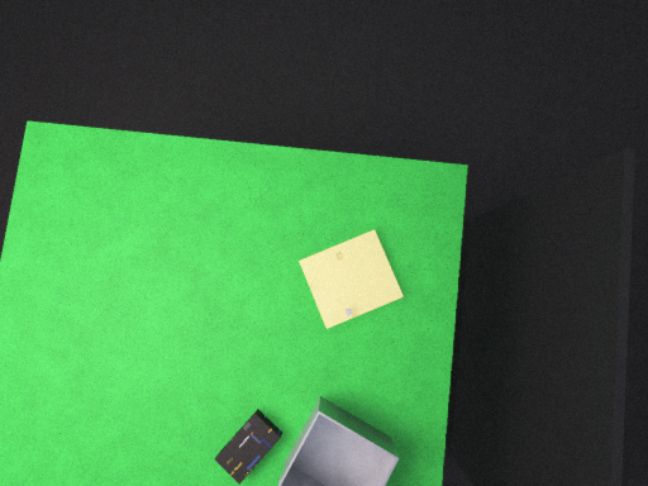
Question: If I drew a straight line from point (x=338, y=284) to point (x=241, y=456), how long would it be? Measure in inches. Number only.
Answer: 17.2

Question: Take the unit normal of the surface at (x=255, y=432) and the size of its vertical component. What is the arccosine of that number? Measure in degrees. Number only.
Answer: 0

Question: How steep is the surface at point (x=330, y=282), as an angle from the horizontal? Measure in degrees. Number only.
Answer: 0

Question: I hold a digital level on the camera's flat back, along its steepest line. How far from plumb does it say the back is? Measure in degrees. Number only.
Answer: 84

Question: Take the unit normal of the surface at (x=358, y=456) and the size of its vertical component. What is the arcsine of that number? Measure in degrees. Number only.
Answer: 90

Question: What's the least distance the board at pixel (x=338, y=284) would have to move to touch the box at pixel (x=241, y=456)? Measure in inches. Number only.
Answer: 9.6

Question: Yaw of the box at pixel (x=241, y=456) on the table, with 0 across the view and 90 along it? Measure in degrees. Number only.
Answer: 48

